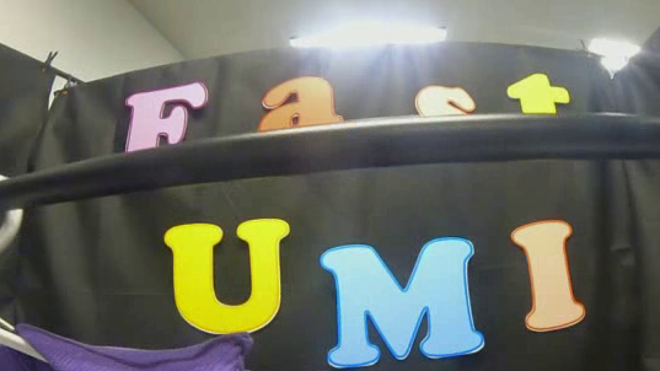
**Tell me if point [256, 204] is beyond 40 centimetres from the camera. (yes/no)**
yes

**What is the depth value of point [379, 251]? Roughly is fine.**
about 87 centimetres

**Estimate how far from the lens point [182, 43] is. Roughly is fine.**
about 282 centimetres

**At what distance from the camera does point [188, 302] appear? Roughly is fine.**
about 85 centimetres

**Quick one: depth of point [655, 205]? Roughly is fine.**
about 71 centimetres

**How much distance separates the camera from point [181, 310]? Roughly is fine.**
about 84 centimetres

